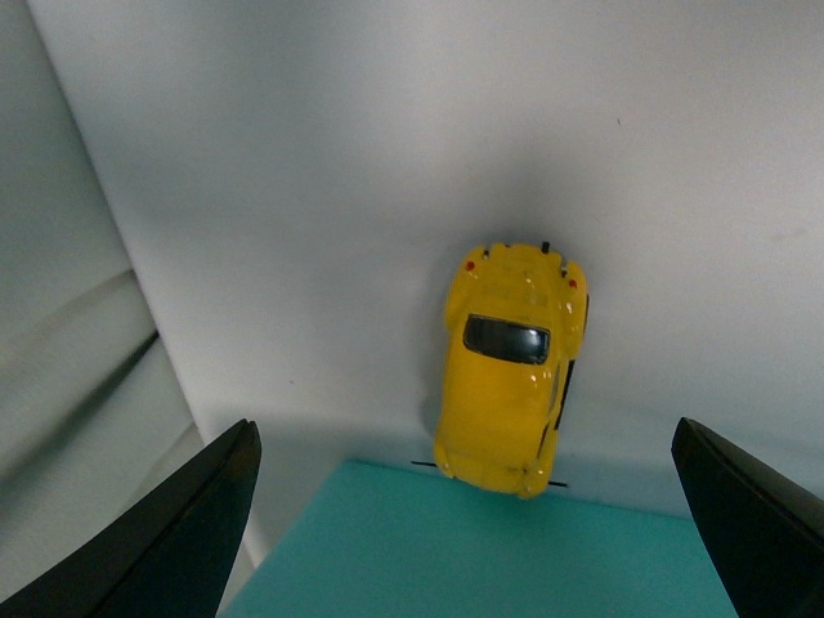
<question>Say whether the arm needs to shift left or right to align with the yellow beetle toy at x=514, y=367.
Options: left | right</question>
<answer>right</answer>
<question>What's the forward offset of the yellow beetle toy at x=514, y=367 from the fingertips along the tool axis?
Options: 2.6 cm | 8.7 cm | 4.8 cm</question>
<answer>4.8 cm</answer>
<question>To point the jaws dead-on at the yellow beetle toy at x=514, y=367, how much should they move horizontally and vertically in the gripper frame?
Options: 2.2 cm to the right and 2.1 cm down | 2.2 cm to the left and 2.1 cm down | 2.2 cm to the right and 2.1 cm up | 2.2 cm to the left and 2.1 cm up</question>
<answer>2.2 cm to the right and 2.1 cm down</answer>
